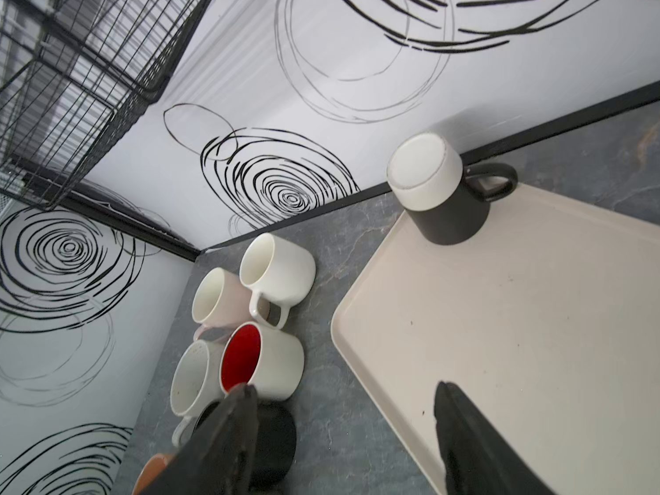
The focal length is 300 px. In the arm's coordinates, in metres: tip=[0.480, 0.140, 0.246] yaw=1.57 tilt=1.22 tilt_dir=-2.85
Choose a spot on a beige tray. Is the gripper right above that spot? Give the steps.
Beige tray: at (573, 332)
Spot straight below the gripper: (512, 440)
Error right in the image ≈ 0.070 m
Error up in the image ≈ 0.067 m
Image right, in the arm's axes = (cos(yaw), sin(yaw)) = (cos(1.57), sin(1.57)) = (0.001, 1.000)
Image up, in the arm's axes = (-sin(yaw), cos(yaw)) = (-1.000, 0.001)
Move = error right × image right + error up × image up = 0.070 × (0.001, 1.000) + 0.067 × (-1.000, 0.001) = (-0.067, 0.070) m
New position = tip + move = (0.480, 0.140) + (-0.067, 0.070) = (0.413, 0.210) m
Distance to move = √((-0.067)² + 0.070²) = 0.097 m
Lined up (within 0.02 m)? 0.097 ≥ 0.02, so no
